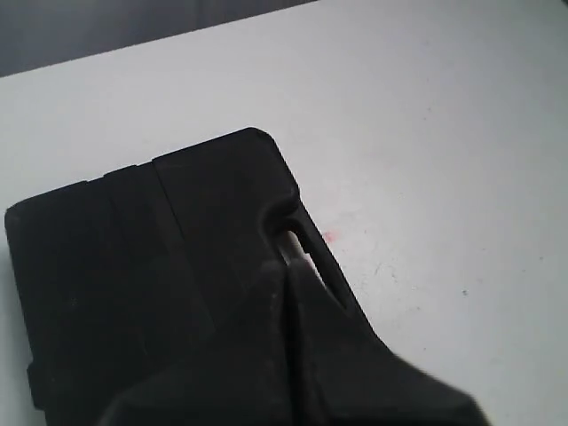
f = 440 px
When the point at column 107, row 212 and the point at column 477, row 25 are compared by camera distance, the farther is the point at column 477, row 25.
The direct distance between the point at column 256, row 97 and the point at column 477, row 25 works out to 0.291 m.
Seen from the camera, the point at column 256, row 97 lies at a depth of 0.449 m.
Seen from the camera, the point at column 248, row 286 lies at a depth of 0.297 m.
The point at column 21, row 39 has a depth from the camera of 0.615 m.
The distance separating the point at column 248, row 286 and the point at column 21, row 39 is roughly 0.542 m.
